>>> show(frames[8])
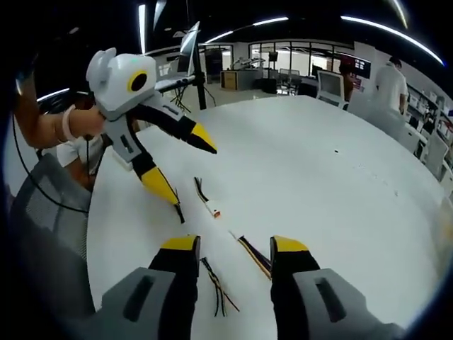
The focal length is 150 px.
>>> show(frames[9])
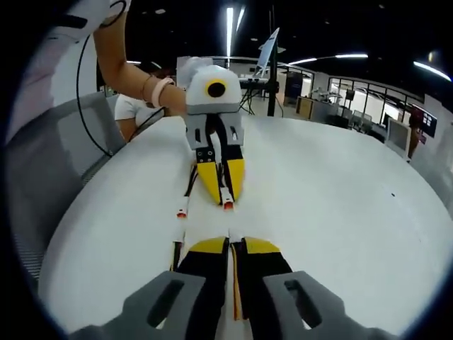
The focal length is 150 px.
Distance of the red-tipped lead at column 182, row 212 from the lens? 0.146 meters.
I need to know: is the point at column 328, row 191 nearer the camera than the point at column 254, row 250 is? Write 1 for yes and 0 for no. 0
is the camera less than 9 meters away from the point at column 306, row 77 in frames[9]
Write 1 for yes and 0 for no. 1
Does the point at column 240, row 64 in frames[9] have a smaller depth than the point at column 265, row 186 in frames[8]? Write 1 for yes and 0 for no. 0
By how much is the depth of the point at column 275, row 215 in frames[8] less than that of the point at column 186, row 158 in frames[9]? 0.050 meters.
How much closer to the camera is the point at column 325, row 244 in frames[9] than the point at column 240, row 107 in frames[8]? 0.480 meters.
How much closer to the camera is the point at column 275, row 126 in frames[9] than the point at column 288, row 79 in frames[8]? 3.624 meters.
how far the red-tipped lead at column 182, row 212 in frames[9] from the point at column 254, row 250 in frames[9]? 0.089 meters.
